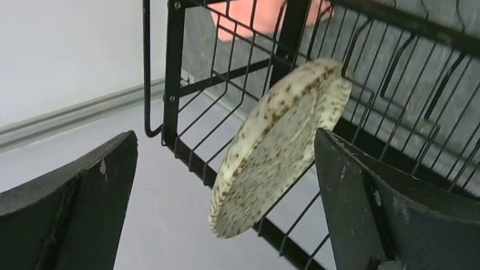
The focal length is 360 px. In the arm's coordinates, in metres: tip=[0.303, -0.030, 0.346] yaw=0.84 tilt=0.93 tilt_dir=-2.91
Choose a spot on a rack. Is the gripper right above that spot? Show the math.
Rack: at (421, 25)
Going straight down, the gripper lands at: (283, 110)
Error right in the picture ≈ 0.038 m
Error up in the picture ≈ 0.040 m
Picture right, in the arm's axes = (cos(yaw), sin(yaw)) = (cos(0.84), sin(0.84)) = (0.667, 0.745)
Picture up, in the arm's axes = (-sin(yaw), cos(yaw)) = (-0.745, 0.667)
Move = error right · picture right + error up · picture up = 0.038 · (0.667, 0.745) + 0.040 · (-0.745, 0.667) = (-0.004, 0.055) m
Target = tip + move = (0.303, -0.030) + (-0.004, 0.055) = (0.299, 0.025) m
Distance to move = √((-0.004)² + 0.055²) = 0.055 m
Lined up (within 0.02 m)? 0.055 ≥ 0.02, so no
